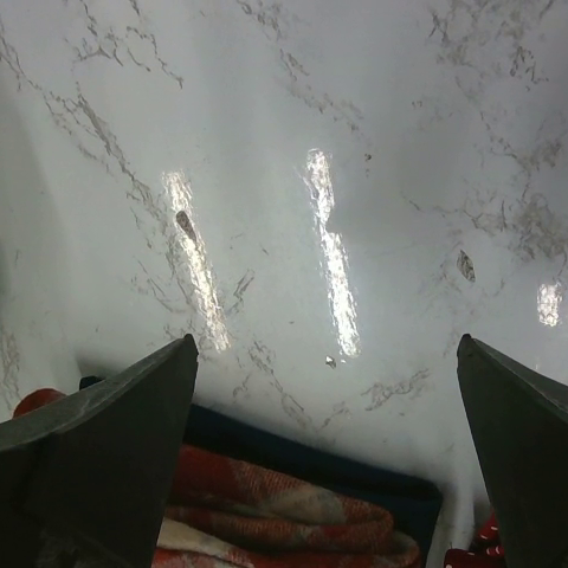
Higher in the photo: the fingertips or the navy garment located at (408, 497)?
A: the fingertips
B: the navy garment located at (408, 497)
A: the fingertips

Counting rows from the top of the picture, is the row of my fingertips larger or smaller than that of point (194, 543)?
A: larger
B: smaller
B: smaller

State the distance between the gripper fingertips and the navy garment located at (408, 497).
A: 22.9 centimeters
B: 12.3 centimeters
B: 12.3 centimeters

